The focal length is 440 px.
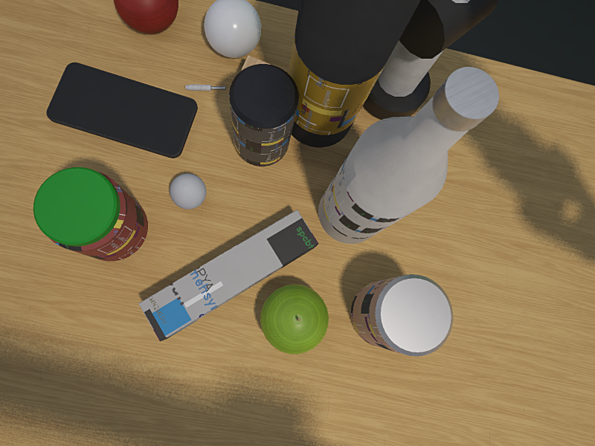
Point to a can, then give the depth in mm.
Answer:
(403, 314), 403 mm

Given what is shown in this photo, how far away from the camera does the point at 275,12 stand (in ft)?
1.88

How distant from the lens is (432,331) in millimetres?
403

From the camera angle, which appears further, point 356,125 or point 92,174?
point 356,125

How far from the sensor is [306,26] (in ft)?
1.14

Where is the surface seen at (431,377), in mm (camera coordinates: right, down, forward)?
(151, 175, 504)

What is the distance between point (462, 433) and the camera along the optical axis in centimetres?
49.5

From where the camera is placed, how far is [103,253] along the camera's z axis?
429mm

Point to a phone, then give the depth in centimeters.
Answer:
(123, 110), 51.8 centimeters

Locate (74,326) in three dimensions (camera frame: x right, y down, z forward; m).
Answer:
(-0.238, 0.111, 0.475)

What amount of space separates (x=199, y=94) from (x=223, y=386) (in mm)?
340

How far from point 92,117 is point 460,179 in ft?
1.47

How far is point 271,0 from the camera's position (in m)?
1.25

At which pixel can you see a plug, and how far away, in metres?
(204, 88), 0.535 metres

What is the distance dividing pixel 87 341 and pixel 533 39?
1420 millimetres

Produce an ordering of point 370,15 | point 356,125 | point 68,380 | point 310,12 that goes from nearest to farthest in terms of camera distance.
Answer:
point 370,15 < point 310,12 < point 68,380 < point 356,125

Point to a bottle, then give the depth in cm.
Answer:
(404, 159), 30.2 cm

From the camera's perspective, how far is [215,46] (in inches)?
20.30

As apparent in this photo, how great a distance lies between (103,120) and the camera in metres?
0.51

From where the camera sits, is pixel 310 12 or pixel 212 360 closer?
pixel 310 12

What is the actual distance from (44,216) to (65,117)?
0.587ft
